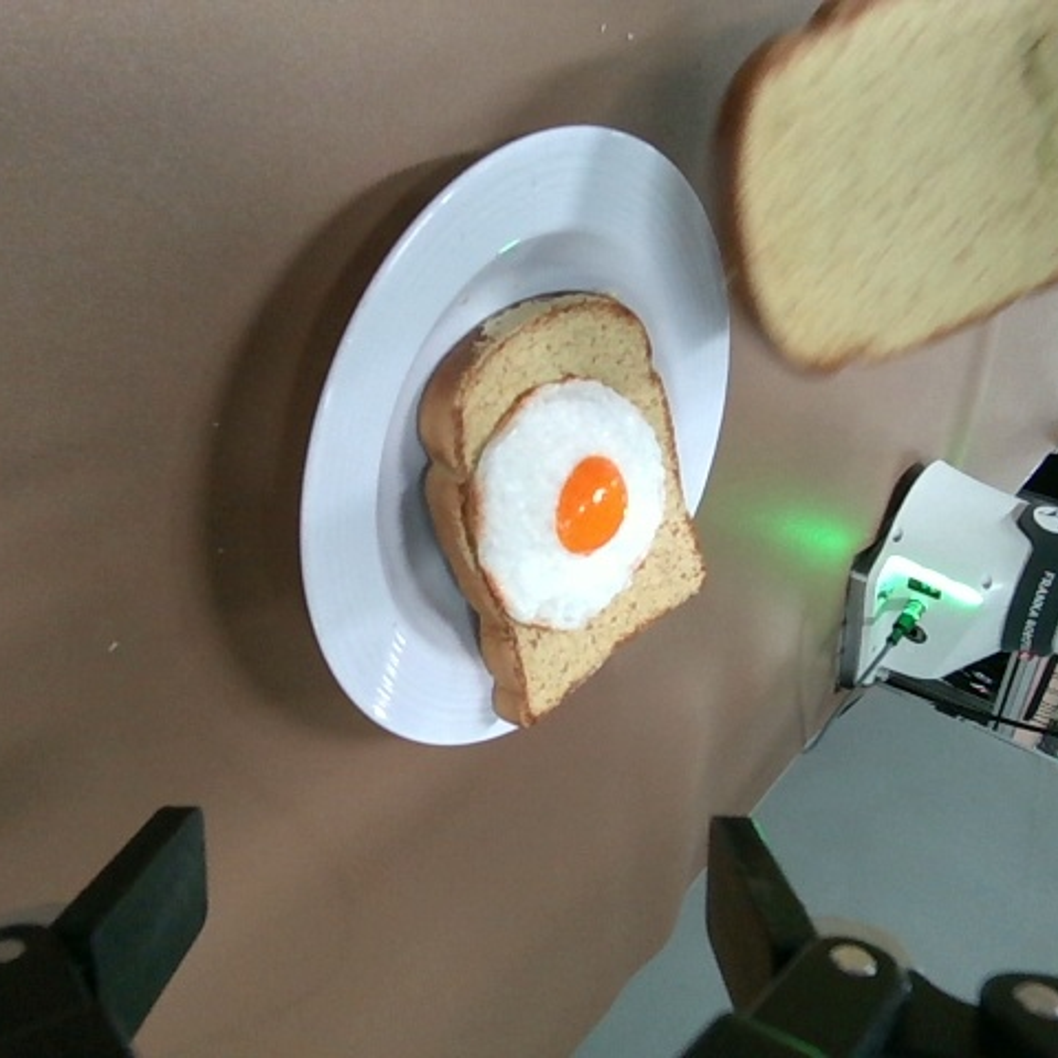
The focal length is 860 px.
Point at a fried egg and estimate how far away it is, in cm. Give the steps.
Pixel: (571, 472)
Opposite edges: (568, 380), (568, 629)
Apparent size = 629 − 380 = 249 px
Physical size ≈ 9.1 cm
Distance = focal length × physical size ÷ apparent size = 860 × 9.1 ÷ 249 = 31.4 cm
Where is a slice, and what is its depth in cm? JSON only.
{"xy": [560, 336], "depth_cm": 29.6}
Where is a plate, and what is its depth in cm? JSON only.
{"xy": [580, 208], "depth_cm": 27.0}
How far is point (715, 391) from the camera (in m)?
0.369
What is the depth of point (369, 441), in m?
0.238
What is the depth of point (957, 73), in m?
0.269
